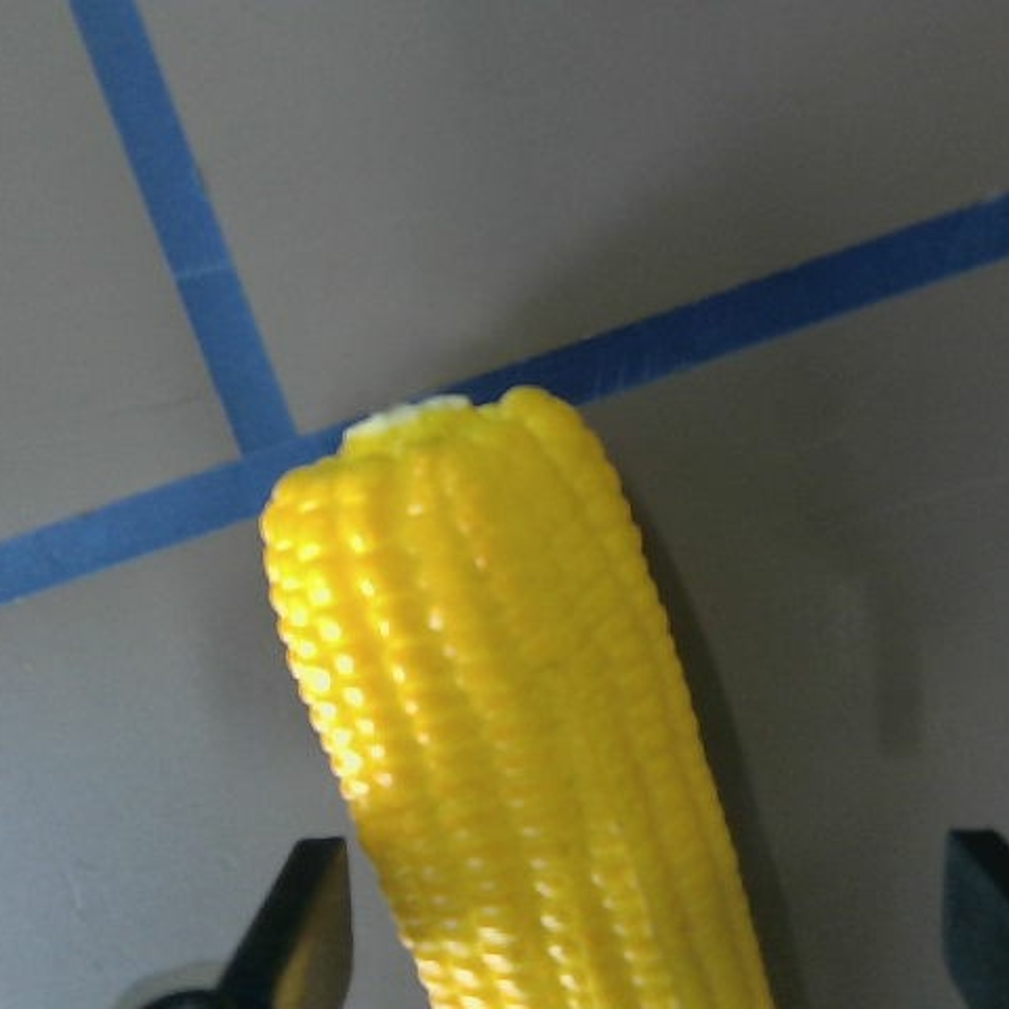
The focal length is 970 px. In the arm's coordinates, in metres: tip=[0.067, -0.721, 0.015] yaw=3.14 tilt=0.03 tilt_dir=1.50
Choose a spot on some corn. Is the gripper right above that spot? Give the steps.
Corn: at (476, 629)
Where the gripper would land: (637, 856)
Gap right in the picture ≈ -0.023 m
Gap up in the picture ≈ 0.048 m
Picture right, in the arm's axes = (cos(yaw), sin(yaw)) = (cos(3.14), sin(3.14)) = (-1.000, 0.002)
Picture up, in the arm's axes = (-sin(yaw), cos(yaw)) = (-0.002, -1.000)
Move = gap right × picture right + gap up × picture up = -0.023 × (-1.000, 0.002) + 0.048 × (-0.002, -1.000) = (0.023, -0.048) m
New position = tip + move = (0.067, -0.721) + (0.023, -0.048) = (0.090, -0.769) m
Distance to move = √(0.023² + (-0.048)²) = 0.053 m
Lined up (within 0.02 m)? 0.053 ≥ 0.02, so no
